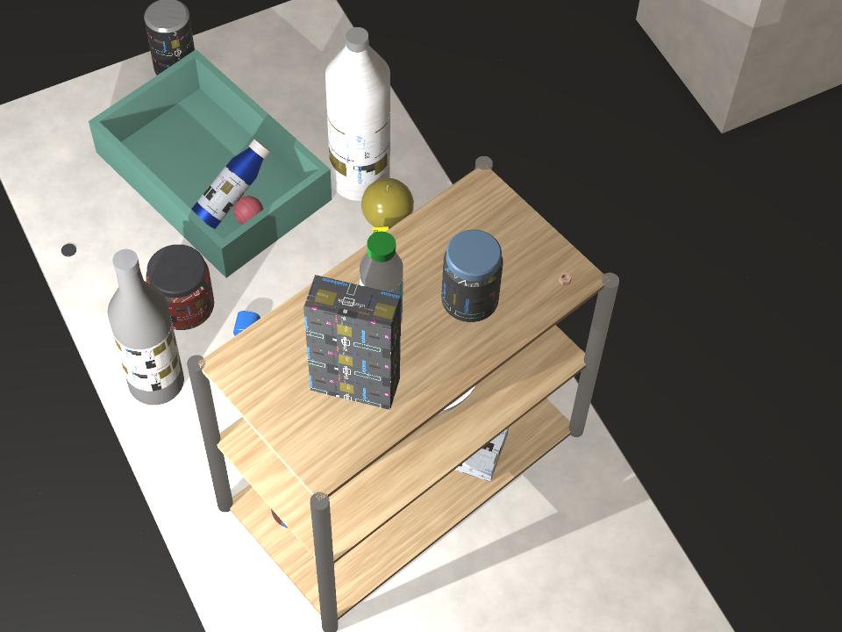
> Find the depth of the jar @ (x=472, y=276). Give it in feet.
6 feet
> Estimate how far from the lens the bottle @ (x=358, y=116) is. Give it in feet.
7 feet
> Which of the surface at (x=802, y=370) and the surface at (x=118, y=298) is the camera farther from?
The surface at (x=802, y=370)
> Measure how far the surface at (x=238, y=514) and the bottle @ (x=358, y=116) are from each other. Give it in feet.
2 feet
> Is the distance from the camera to the surface at (x=124, y=112) greater than the distance to the surface at (x=533, y=606)?
Yes
> Does the camera see the surface at (x=238, y=514) at a greater distance than the surface at (x=190, y=614)?
No
> So how far away from us is the surface at (x=361, y=195) in this picture in feet?
8 feet
